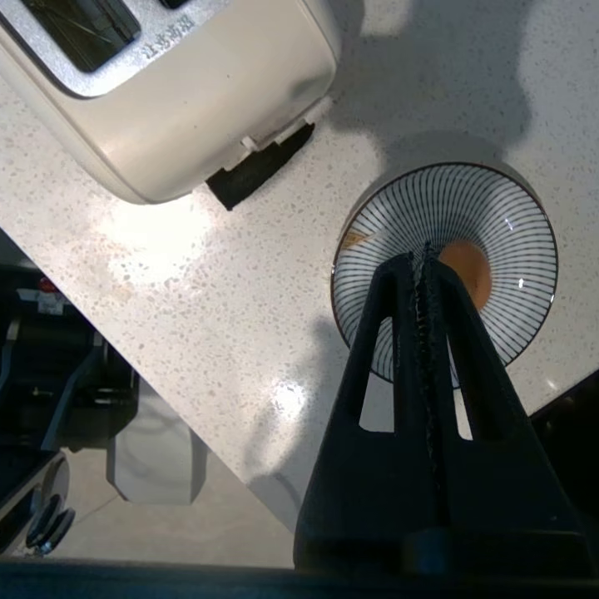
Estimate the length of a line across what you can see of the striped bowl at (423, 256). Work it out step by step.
Real size: about 17.6 cm
Edges: (337, 246), (557, 272)
Apparent size = sqrt((557 - 337)^2 + (272 - 246)^2) = 222 px
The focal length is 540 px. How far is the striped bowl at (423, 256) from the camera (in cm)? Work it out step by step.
Distance = focal length * real size / apparent size = 540 * 17.6 / 222 = 42.8 cm
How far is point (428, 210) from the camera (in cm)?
39.6
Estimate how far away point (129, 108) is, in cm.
20.4
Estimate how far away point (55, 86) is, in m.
0.198
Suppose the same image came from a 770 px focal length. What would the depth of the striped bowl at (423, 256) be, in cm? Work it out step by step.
Distance = focal length * real size / apparent size = 770 * 17.6 / 222 = 61.0 cm
